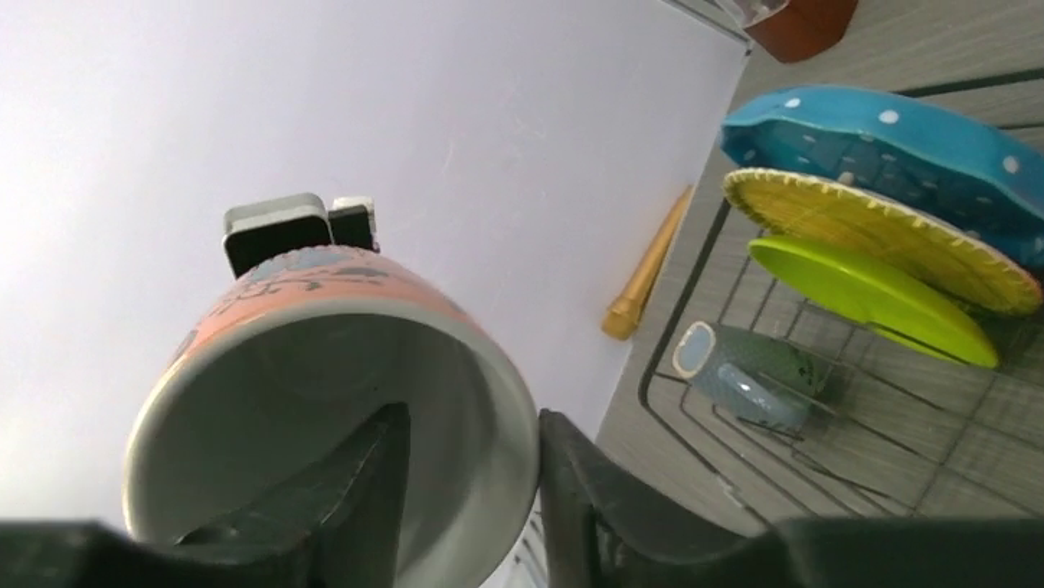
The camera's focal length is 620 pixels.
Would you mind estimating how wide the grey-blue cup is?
Looks like 6.1 centimeters.
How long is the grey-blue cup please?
Approximately 10.1 centimeters.
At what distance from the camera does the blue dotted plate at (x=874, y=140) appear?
About 28.5 centimeters.
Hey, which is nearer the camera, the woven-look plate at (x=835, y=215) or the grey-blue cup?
The woven-look plate is the nearer one.
